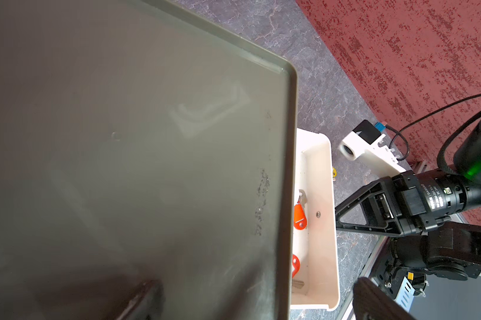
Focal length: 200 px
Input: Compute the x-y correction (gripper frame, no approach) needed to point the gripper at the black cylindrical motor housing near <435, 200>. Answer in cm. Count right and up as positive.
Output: [21.0, -4.1]
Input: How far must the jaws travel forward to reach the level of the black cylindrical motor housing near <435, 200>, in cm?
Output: 13.4
